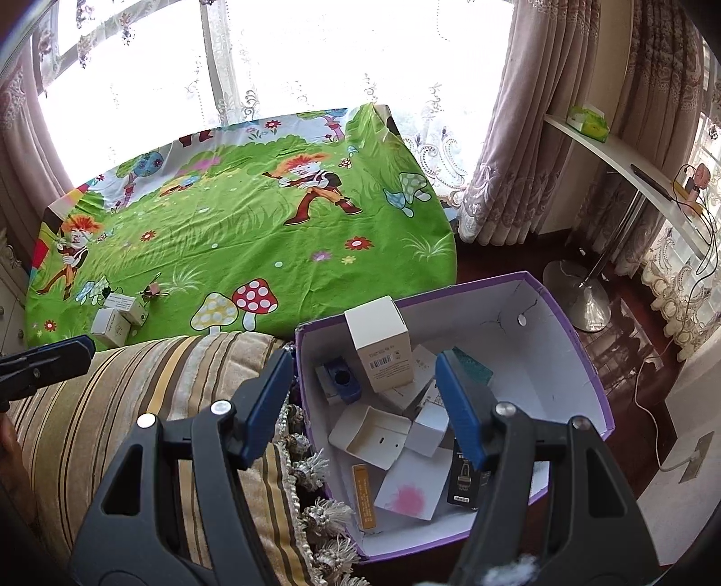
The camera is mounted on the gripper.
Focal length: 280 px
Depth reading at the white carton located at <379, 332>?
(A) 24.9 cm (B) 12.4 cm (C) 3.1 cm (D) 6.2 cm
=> A
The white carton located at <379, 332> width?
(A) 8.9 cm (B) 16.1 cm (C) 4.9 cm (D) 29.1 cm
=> C
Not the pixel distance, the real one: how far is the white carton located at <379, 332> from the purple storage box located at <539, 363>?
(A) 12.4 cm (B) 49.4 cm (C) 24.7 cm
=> C
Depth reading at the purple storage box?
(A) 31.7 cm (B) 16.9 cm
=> A
